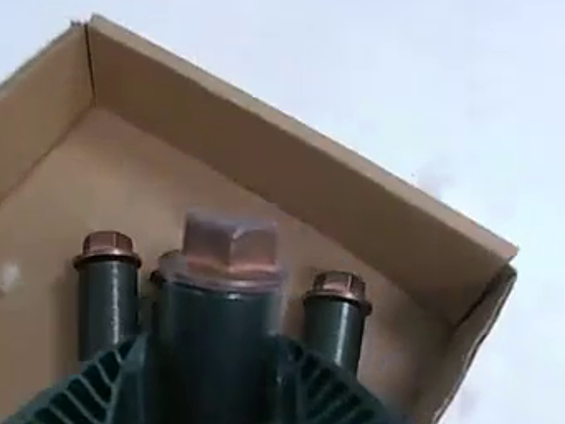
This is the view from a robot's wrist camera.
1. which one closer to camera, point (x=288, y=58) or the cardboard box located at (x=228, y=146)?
The cardboard box located at (x=228, y=146).
